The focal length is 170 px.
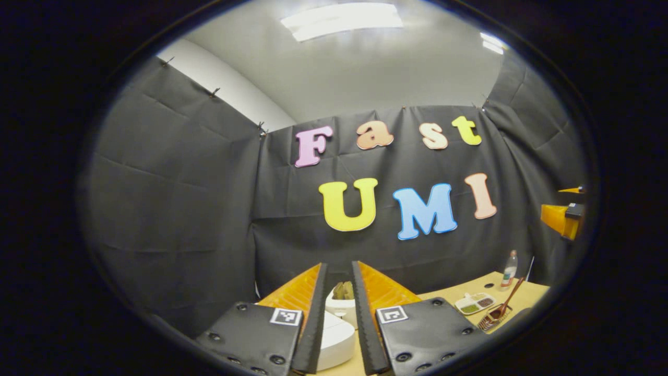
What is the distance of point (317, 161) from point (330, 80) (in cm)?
214.2

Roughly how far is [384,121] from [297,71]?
7.013ft

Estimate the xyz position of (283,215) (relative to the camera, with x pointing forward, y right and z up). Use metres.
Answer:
(1.076, -0.353, -0.198)

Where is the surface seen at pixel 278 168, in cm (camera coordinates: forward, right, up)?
(124.8, -44.3, 18.9)

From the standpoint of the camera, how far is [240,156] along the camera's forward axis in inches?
44.95

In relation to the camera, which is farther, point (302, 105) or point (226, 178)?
point (302, 105)

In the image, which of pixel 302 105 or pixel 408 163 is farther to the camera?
pixel 302 105

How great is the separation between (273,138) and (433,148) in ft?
4.36

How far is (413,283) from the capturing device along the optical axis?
0.70 metres

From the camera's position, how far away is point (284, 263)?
954mm

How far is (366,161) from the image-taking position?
40.52 inches

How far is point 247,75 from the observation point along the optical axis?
6.563 feet

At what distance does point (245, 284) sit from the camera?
2.824 feet

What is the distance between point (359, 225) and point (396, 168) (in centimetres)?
44.4

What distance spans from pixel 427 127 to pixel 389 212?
0.74 meters

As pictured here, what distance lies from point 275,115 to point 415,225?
3.13 metres

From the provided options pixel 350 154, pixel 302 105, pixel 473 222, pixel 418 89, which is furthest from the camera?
pixel 302 105

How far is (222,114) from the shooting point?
94.9 centimetres

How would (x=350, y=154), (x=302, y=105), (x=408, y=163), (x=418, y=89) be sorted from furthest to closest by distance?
(x=302, y=105), (x=418, y=89), (x=350, y=154), (x=408, y=163)

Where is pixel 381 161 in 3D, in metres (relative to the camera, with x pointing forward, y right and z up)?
(0.997, 0.286, 0.205)

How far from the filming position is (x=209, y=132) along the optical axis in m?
0.84

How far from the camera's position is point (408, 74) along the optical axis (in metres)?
1.81
